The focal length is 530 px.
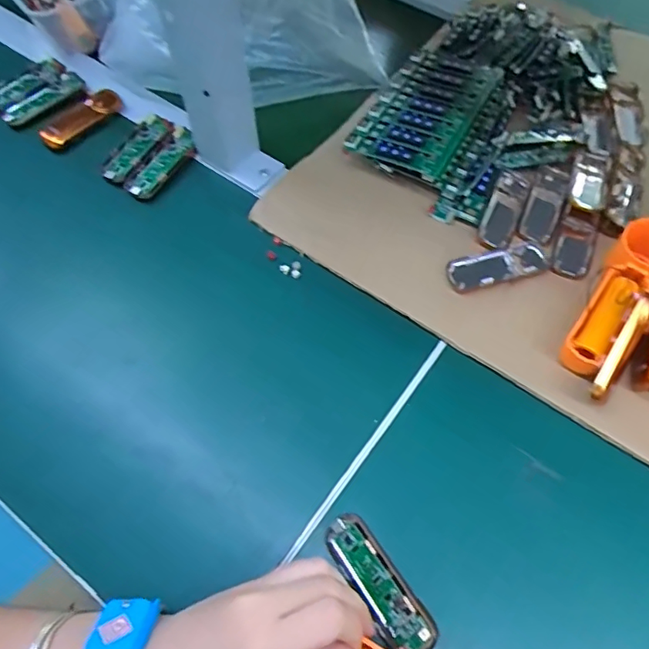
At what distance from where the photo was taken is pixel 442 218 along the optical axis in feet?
1.444

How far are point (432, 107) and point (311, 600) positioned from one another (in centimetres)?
40.1

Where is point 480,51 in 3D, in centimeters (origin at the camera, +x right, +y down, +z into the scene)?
(15.8, -27.6, 53.6)

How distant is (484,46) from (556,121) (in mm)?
115

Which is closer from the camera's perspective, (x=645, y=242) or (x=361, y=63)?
(x=645, y=242)

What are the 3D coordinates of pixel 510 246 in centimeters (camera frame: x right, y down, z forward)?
(14.9, -6.3, 42.5)

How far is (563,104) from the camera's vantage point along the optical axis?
1.629 feet

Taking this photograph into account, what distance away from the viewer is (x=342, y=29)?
53.3 centimetres

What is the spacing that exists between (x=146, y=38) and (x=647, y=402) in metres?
0.523

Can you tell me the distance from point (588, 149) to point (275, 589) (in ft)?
1.458

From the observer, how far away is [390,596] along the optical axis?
0.303 metres

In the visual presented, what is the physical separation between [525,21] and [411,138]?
8.48 inches

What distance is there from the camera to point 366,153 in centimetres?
44.8

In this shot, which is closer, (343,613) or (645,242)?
(343,613)

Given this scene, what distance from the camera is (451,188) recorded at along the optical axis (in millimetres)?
447

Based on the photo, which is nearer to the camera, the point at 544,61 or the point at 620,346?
the point at 620,346

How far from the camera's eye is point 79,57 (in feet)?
1.743

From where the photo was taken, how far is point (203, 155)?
1.542 ft

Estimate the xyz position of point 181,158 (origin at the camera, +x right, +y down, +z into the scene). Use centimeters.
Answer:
(-12.6, -14.7, 46.9)

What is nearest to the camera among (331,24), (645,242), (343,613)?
(343,613)

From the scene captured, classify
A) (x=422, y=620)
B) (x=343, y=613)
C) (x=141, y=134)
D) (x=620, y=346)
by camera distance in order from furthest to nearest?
(x=141, y=134)
(x=620, y=346)
(x=422, y=620)
(x=343, y=613)

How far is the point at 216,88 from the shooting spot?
40.7cm

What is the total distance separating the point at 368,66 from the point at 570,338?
1.135 feet
